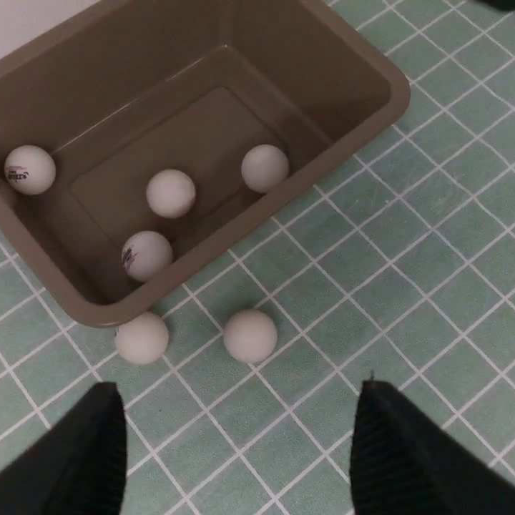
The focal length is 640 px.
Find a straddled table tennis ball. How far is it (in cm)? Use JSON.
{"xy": [265, 165], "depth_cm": 51.5}
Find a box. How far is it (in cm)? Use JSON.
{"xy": [162, 83], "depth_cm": 59.9}
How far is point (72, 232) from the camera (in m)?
0.535
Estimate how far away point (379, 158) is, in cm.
56.7
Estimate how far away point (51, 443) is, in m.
0.092
